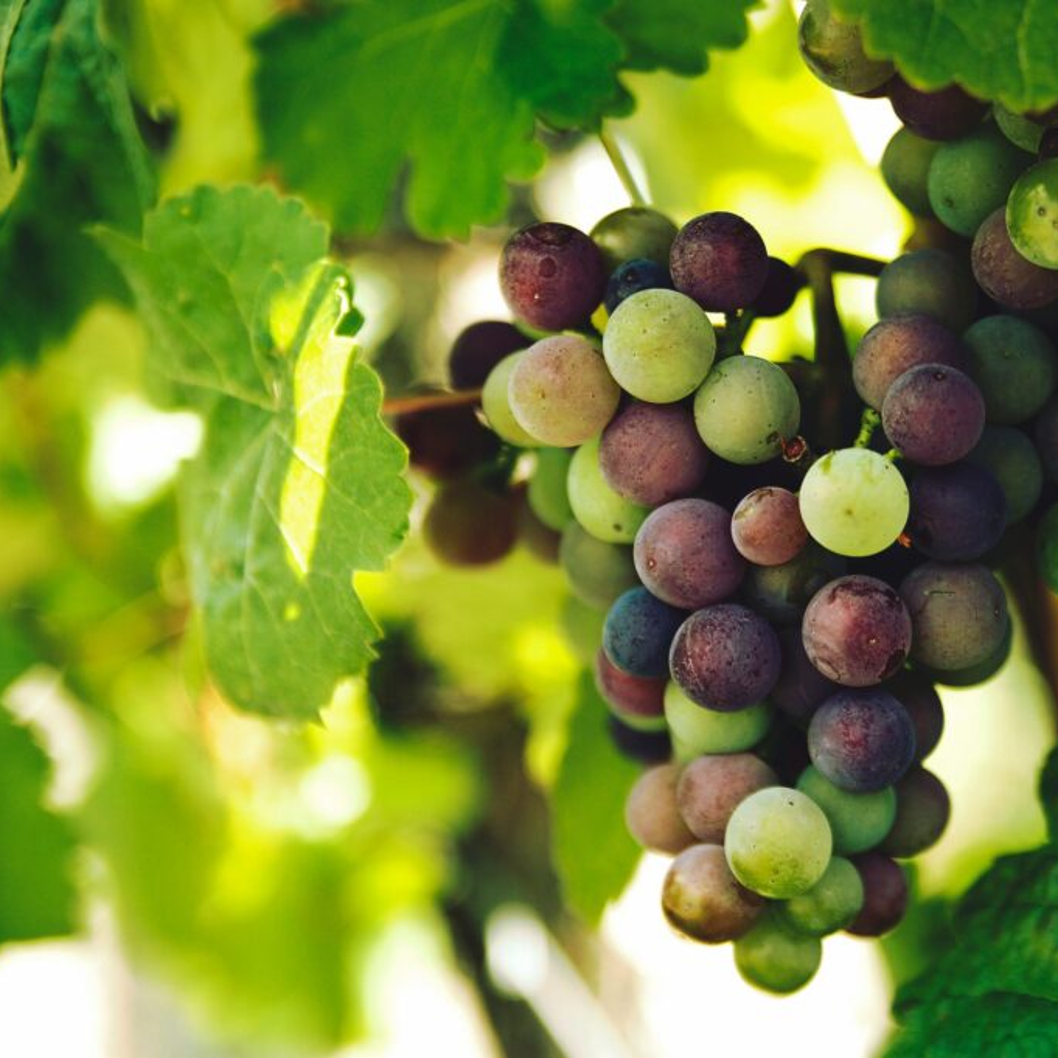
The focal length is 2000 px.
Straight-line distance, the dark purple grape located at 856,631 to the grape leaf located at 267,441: 9 centimetres.
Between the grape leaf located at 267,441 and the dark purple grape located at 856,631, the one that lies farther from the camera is the grape leaf.
